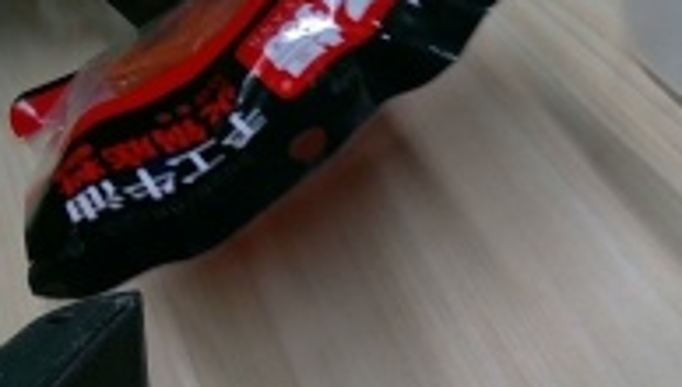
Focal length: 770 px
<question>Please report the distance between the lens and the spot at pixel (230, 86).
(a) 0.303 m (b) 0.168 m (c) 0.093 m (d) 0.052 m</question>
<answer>b</answer>
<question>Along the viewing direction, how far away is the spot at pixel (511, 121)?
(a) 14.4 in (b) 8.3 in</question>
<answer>b</answer>
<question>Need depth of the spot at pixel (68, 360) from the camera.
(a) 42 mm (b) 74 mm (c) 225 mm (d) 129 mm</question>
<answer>b</answer>
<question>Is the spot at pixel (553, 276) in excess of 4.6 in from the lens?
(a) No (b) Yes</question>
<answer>b</answer>
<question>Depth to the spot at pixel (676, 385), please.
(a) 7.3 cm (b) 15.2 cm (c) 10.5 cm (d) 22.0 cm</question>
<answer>b</answer>
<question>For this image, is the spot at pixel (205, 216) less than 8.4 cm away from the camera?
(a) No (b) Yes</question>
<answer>a</answer>
